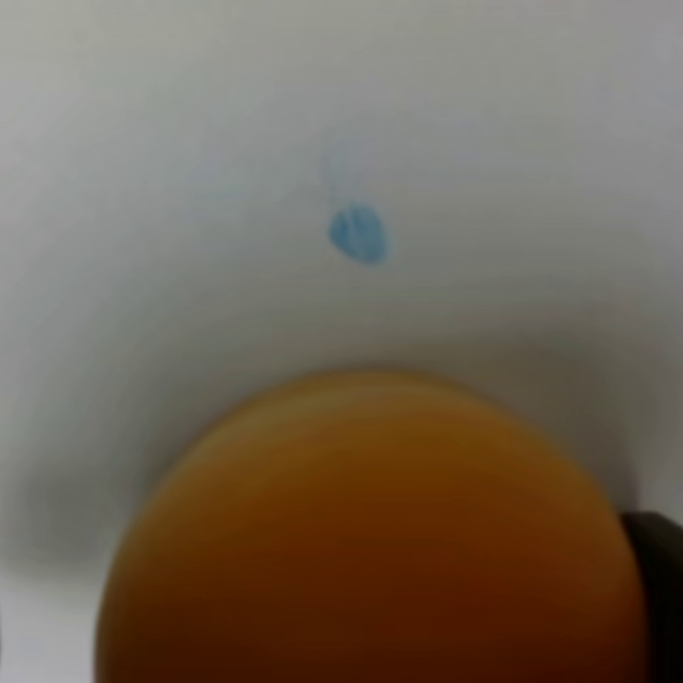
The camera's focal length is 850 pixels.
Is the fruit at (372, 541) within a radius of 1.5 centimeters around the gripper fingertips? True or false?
False
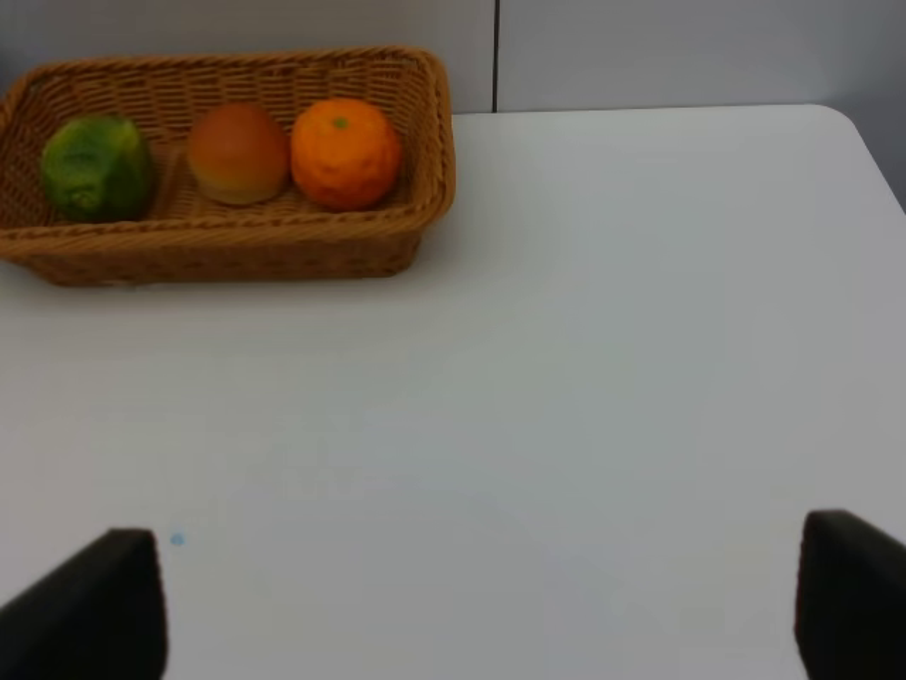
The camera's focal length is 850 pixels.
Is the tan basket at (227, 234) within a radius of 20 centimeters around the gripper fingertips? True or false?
False
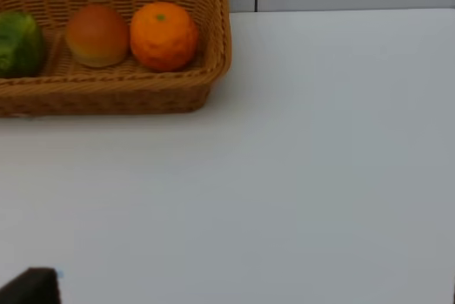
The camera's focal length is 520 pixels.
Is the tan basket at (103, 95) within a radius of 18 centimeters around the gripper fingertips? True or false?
False
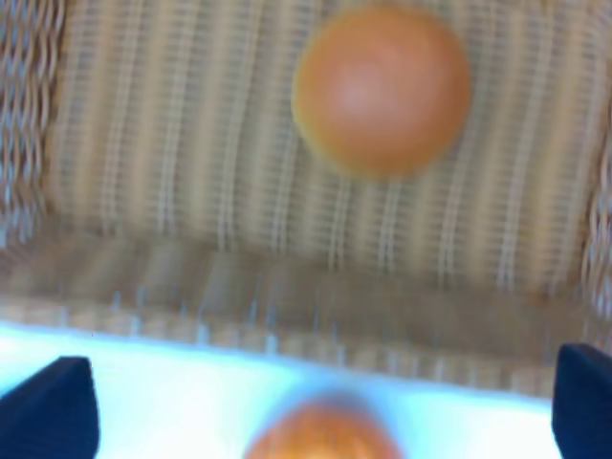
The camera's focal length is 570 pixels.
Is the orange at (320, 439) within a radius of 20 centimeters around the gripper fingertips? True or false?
True
